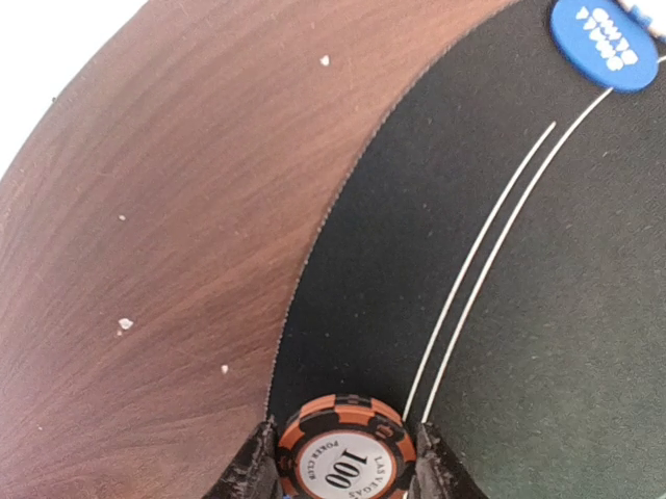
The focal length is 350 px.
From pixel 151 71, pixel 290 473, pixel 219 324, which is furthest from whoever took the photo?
pixel 151 71

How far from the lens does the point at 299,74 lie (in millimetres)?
123

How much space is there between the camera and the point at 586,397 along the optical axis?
88mm

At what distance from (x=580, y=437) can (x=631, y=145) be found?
0.335 feet

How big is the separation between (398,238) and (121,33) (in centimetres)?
21.2

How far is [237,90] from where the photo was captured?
12.9cm

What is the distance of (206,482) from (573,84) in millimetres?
211

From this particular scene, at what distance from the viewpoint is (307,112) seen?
120 millimetres

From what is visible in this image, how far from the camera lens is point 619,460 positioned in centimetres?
8.2

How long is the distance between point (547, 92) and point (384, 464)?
0.425 ft

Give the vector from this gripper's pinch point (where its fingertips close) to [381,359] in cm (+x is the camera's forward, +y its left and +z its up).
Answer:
(1.2, -1.1, 2.2)

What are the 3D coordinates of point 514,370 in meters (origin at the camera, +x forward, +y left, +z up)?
(0.095, -0.053, -0.034)

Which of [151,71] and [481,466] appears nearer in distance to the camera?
[481,466]

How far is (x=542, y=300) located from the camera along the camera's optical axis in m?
0.095

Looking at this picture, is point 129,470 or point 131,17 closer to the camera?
point 129,470

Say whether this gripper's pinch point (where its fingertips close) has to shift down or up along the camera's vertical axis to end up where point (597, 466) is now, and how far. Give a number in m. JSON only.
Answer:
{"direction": "down", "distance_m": 0.018}

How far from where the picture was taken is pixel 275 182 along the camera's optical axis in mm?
121

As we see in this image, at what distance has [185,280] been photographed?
0.126 metres

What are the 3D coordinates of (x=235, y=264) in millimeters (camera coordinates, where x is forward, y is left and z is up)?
(122, 38, -2)

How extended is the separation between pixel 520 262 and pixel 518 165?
0.031 metres

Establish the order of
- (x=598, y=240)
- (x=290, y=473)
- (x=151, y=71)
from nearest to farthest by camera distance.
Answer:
(x=290, y=473) → (x=598, y=240) → (x=151, y=71)

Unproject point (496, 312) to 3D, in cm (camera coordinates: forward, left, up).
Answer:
(9.8, -4.7, -1.6)

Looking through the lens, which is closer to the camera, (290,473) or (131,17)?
(290,473)

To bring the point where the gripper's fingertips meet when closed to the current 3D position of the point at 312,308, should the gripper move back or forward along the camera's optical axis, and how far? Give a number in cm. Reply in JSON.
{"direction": "forward", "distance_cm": 1.8}

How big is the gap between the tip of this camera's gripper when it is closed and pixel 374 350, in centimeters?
2.9

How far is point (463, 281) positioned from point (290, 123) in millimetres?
82

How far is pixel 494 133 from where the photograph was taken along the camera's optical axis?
0.336 ft
